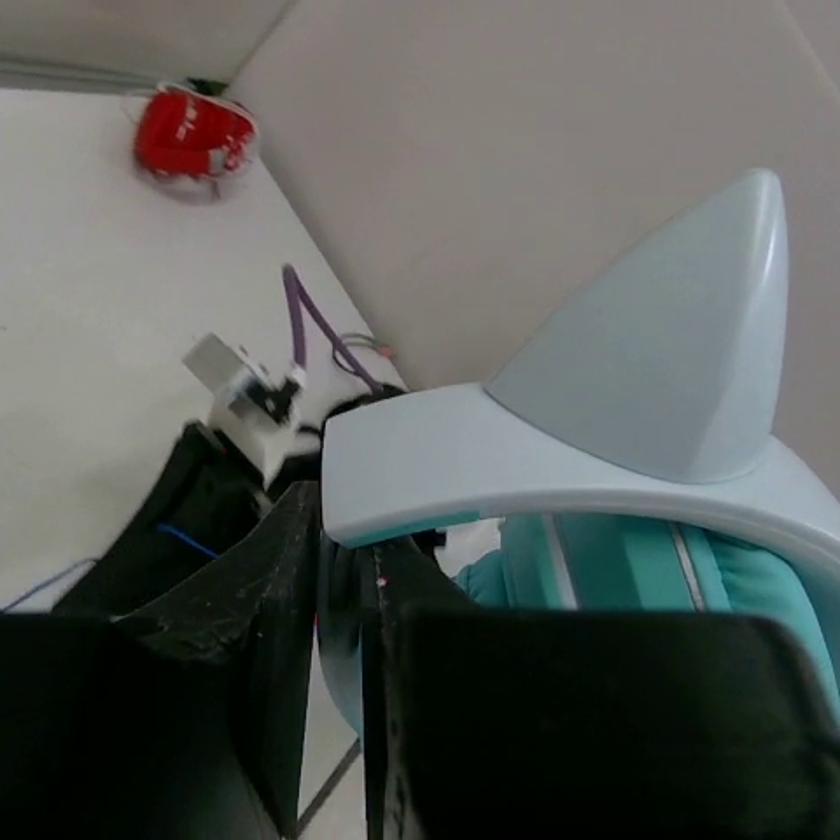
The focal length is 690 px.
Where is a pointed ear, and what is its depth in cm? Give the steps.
Position in the image: (653, 375)
Opposite edges: (612, 265), (771, 423)
Span in the image = √((771 − 612)² + (423 − 265)²) = 224 px
Physical span ≈ 3.4 cm
Distance from the camera = focal length × physical span ÷ span in the image = 690 × 3.4 ÷ 224 = 10.5 cm
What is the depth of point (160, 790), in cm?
5.2
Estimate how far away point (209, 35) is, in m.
0.82
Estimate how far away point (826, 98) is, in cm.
60.9
